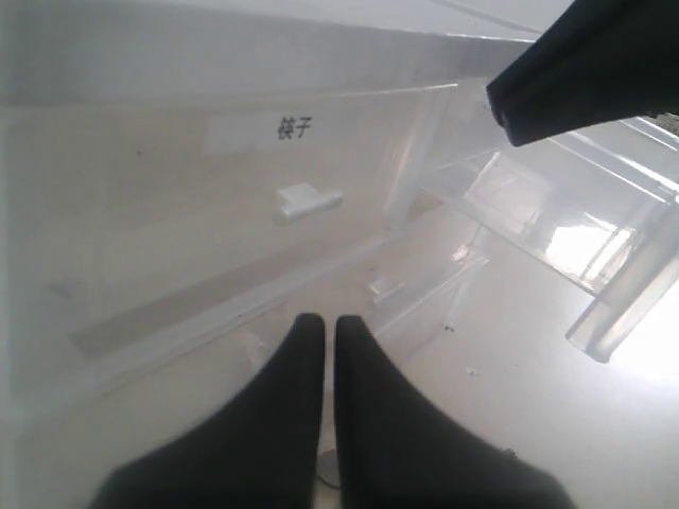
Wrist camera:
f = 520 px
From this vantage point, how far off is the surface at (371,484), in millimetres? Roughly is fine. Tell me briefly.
Depth: 54 millimeters.
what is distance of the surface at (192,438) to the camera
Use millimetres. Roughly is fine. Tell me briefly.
Approximately 65 millimeters.
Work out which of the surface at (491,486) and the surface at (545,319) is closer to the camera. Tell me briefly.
Closer: the surface at (491,486)
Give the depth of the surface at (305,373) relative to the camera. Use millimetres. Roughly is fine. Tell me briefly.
Close to 87 millimeters.
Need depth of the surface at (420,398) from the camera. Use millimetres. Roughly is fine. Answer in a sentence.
The camera is 81 millimeters from the surface at (420,398).
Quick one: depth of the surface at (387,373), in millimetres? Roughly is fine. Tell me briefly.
About 89 millimeters.
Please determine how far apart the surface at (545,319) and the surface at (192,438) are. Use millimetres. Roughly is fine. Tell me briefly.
422 millimeters
